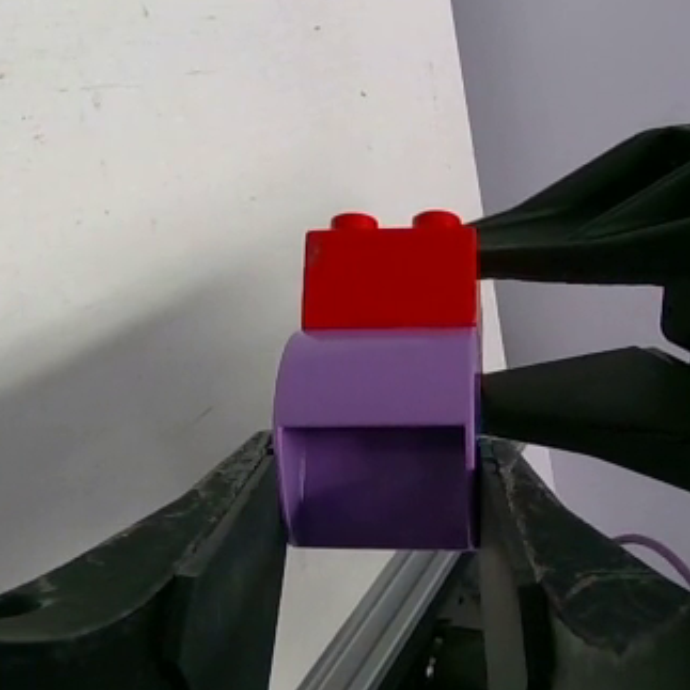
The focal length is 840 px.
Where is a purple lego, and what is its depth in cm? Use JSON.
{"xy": [374, 406], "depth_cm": 13.6}
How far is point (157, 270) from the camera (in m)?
0.327
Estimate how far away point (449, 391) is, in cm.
13.7
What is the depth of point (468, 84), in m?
0.654
